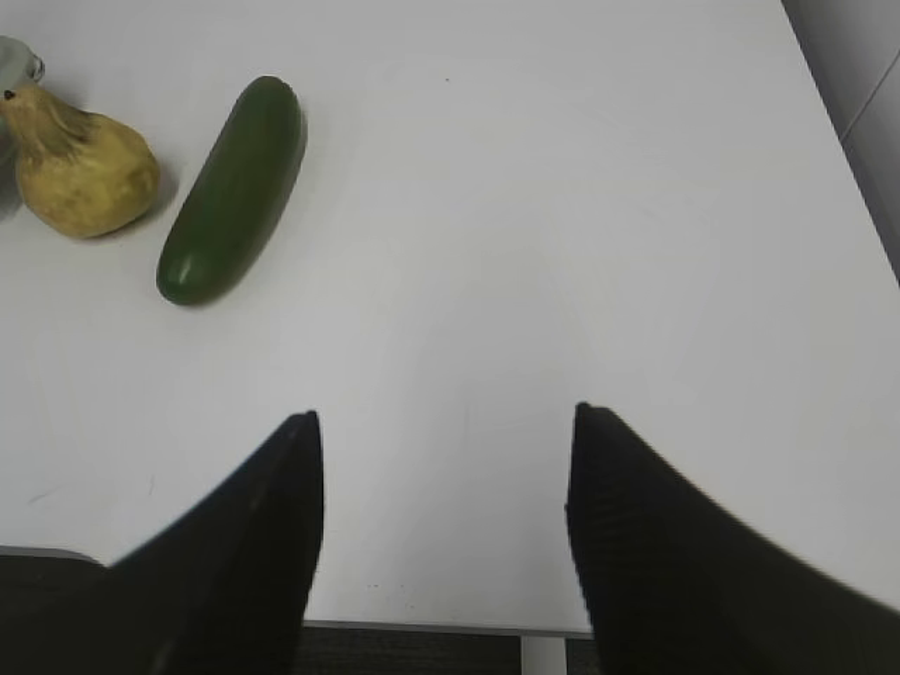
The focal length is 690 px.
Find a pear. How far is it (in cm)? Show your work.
Location: (86, 169)
Edge pixels: (45, 221), (93, 113)
Apparent size = √((93 - 45)² + (221 - 113)²) = 118 px
Physical size ≈ 6.6 cm
Distance from the camera = focal length · physical size / apparent size = 690 · 6.6 / 118 = 38.6 cm
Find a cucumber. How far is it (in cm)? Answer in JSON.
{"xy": [229, 214], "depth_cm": 39.4}
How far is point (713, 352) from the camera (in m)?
0.395
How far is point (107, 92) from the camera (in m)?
0.496
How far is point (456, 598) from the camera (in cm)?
31.6
